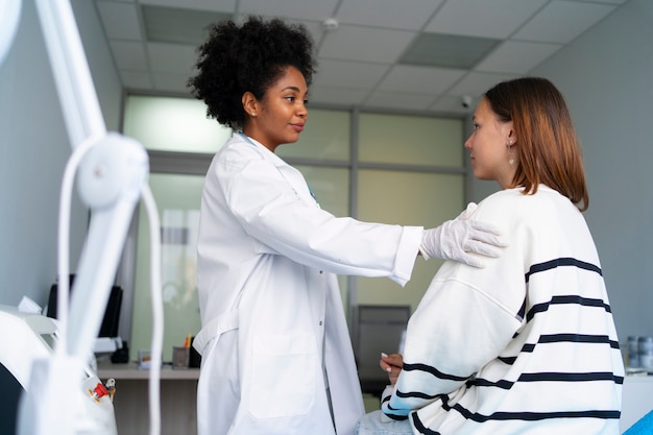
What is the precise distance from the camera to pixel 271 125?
5.35ft

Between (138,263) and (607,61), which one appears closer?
(607,61)

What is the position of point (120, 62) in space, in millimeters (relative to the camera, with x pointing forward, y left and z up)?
(4465, 1557, 1174)

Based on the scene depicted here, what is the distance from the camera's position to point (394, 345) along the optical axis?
4773 mm

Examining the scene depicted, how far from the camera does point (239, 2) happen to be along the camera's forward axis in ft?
11.7

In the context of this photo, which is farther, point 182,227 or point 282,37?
point 182,227

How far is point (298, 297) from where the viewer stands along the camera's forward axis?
141 centimetres

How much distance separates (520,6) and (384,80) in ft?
4.66

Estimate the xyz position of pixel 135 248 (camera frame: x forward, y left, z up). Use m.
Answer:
(4.82, 1.56, -0.26)

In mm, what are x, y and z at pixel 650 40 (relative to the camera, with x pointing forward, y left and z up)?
(3166, -1735, 950)

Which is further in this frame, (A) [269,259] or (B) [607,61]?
(B) [607,61]

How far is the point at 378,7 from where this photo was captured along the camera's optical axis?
3566 mm

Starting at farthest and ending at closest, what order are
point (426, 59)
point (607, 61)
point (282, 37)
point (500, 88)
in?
point (426, 59)
point (607, 61)
point (282, 37)
point (500, 88)

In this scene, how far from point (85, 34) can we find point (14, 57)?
119cm

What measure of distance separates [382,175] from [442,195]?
1.96ft

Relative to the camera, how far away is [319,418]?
135 cm

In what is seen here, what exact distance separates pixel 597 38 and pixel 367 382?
268 cm

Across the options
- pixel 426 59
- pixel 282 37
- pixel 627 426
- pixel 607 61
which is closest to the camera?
pixel 282 37

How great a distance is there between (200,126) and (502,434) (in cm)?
446

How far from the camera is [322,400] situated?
4.49ft

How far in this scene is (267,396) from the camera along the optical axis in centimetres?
128

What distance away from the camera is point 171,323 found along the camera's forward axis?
4.72m

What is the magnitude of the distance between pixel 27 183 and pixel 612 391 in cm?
230
